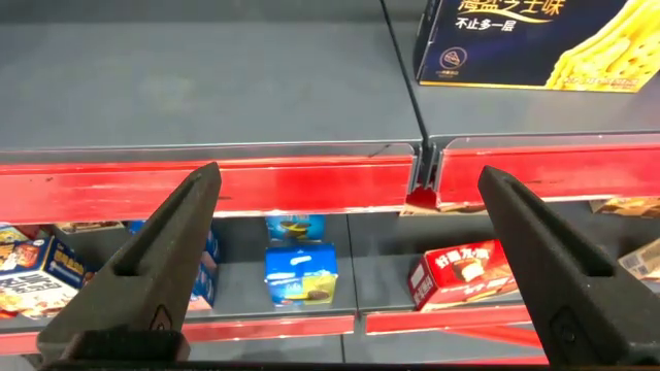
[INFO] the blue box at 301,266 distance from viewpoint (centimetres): 44
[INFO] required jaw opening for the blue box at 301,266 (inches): 4
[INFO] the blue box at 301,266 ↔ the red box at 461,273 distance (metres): 0.22
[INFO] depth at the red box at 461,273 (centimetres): 46
